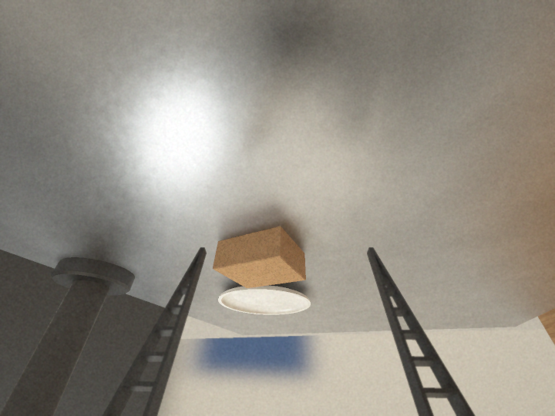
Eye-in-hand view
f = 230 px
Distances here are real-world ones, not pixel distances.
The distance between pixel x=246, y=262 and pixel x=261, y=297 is 21cm.
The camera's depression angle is 37 deg.
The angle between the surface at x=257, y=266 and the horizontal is 0 deg.
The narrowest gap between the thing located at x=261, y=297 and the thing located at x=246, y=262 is 6cm.
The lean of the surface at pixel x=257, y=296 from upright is 90 deg.
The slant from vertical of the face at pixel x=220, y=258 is 0 deg.
